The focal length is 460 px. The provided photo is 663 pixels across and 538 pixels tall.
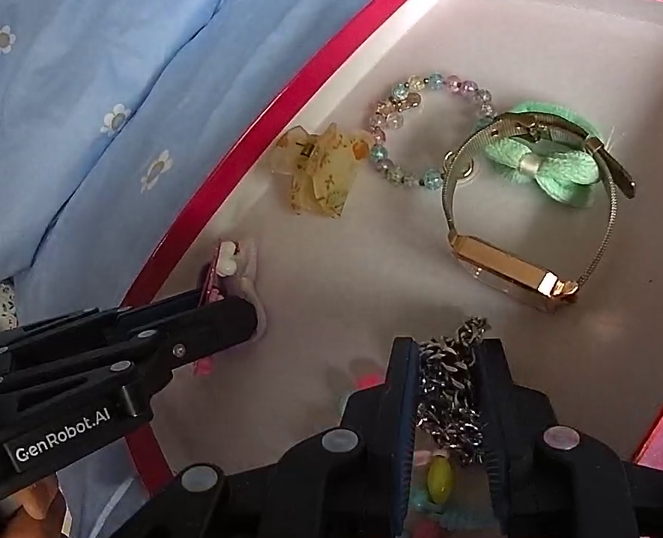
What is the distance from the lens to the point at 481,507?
11.0cm

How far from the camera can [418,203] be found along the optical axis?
0.571 feet

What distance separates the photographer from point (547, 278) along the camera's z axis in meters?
0.110

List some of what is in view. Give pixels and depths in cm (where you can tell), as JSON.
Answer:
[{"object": "watch", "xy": [525, 273], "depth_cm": 11.3}, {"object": "chain", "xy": [450, 378]}]

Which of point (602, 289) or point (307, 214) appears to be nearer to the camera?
point (602, 289)

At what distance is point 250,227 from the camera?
229mm

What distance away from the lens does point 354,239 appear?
18.5cm

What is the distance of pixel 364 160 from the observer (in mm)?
202

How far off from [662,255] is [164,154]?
1.351 feet

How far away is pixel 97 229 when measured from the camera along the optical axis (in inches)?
17.35

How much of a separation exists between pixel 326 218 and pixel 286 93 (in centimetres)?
7.4

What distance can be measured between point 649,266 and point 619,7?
12.9 centimetres

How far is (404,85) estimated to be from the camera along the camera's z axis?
7.91 inches

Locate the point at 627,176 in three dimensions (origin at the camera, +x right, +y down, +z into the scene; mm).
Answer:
(84, -26, 110)

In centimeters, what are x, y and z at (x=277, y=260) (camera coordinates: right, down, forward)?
(-2.4, -0.3, 20.6)

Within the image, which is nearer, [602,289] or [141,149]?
[602,289]

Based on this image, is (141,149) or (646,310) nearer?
(646,310)

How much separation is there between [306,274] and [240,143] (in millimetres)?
81
